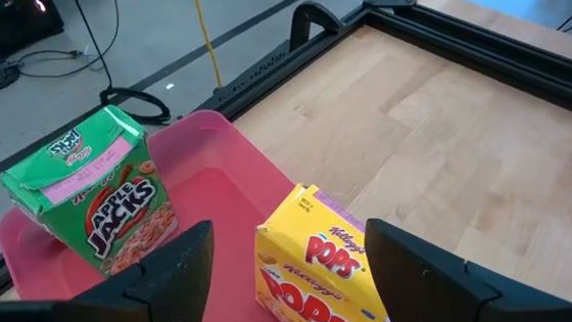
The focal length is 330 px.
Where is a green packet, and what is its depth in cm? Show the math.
Position in the image: (85, 186)
Endpoints: (48, 231), (152, 163)
Span in the image = √((152 - 48)² + (231 - 163)²) = 124 px
True span ≈ 7.2 cm
Depth = focal length · true span / span in the image = 330 · 7.2 / 124 = 19.2 cm
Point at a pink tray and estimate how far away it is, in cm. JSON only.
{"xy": [228, 188], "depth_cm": 31.9}
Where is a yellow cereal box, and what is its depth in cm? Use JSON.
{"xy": [317, 290], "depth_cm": 17.2}
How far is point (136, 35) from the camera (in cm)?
200.5
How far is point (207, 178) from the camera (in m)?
0.325
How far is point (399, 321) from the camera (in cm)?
8.6
